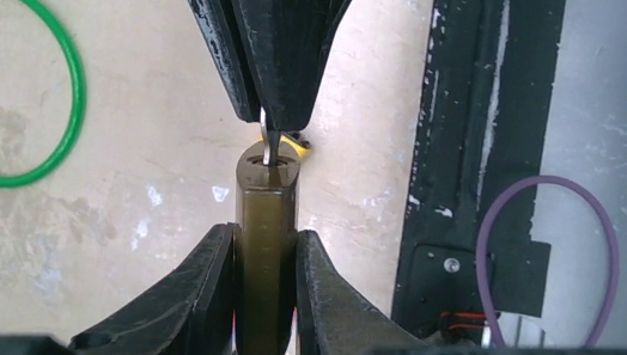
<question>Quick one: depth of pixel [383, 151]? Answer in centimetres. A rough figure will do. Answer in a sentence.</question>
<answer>Looking through the camera, pixel [383, 151] is about 49 cm away.</answer>
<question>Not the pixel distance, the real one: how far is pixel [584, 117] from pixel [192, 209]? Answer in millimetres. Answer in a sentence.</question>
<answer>The actual distance between pixel [584, 117] and pixel [192, 209] is close to 373 mm.</answer>
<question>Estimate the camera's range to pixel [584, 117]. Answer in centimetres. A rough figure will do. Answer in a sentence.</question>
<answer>Measured from the camera, pixel [584, 117] is 45 cm away.</answer>
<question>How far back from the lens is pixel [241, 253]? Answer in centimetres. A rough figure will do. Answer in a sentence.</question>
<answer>Looking through the camera, pixel [241, 253] is about 12 cm away.</answer>
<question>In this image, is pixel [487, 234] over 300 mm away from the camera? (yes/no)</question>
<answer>yes</answer>
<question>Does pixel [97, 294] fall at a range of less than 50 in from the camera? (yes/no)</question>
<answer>yes</answer>
